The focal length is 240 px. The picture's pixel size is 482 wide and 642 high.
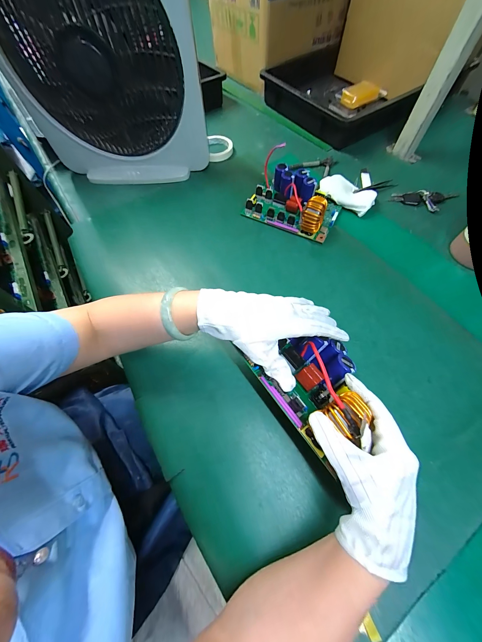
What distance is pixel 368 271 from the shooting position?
0.457 m

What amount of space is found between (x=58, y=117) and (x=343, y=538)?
2.805 feet

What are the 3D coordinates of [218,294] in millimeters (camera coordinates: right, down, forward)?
(-27, -33, 291)

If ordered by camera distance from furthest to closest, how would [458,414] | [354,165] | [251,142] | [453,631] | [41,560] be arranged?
[251,142] > [354,165] > [458,414] > [453,631] > [41,560]

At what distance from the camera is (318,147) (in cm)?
66.7

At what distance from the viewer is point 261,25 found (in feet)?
2.226

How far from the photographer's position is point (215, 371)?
15.22 inches

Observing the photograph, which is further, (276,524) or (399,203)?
(399,203)

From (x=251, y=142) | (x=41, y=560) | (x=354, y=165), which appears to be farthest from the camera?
(x=251, y=142)

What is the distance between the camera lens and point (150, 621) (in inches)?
13.48

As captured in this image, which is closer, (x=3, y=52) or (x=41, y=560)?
(x=41, y=560)

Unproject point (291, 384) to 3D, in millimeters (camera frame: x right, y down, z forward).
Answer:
(58, 74, 280)

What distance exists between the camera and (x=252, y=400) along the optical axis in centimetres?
36.1

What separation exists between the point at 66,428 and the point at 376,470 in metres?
0.349

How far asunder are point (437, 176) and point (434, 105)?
146 mm

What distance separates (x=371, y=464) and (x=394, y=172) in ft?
2.303

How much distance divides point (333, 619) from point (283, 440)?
0.521 feet

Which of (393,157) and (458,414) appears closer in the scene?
(458,414)

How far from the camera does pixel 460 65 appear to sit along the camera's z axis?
0.476 m

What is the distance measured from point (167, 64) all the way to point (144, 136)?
0.486 ft

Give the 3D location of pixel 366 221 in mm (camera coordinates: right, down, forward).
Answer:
(283, -225, 539)

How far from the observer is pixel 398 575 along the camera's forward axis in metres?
0.207

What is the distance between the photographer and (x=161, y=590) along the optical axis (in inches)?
14.26
